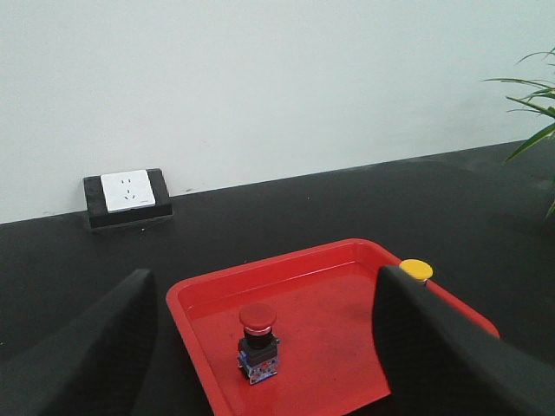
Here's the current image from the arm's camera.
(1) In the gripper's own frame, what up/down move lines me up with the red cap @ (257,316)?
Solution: 0.208 meters down.
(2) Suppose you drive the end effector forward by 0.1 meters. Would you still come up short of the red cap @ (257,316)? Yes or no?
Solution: Yes.
